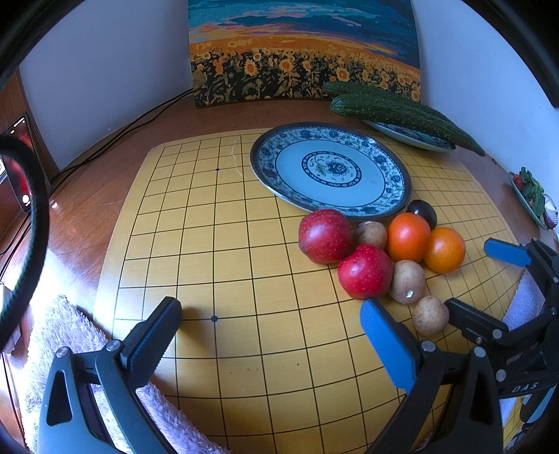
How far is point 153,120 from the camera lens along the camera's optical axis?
302 millimetres

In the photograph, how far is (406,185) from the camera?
15.9 centimetres

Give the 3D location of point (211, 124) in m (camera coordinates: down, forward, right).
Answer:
(-0.162, 0.265, -0.085)

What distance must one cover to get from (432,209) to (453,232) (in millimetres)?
25

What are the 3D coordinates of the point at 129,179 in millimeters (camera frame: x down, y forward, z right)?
(-66, 195, -158)

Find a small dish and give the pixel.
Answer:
(524,202)

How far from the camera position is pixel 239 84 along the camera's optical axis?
29.6 cm

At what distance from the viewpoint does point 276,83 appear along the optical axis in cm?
30.3

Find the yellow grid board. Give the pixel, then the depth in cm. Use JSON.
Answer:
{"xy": [224, 265], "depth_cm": 13.0}

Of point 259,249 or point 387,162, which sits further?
point 387,162

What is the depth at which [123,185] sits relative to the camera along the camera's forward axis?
7.46 inches

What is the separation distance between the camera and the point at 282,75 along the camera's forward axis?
29.5 cm

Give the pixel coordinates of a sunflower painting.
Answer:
(300,49)

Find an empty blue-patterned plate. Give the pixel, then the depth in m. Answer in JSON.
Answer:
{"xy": [330, 168], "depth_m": 0.182}

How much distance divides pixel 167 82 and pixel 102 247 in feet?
1.190

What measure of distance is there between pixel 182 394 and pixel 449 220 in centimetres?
25.2

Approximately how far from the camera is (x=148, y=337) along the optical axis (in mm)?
69

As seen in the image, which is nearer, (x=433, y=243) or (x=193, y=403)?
(x=193, y=403)

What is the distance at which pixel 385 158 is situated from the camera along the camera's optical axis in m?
0.189

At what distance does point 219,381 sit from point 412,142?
29.7 centimetres

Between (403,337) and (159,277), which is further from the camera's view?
(159,277)
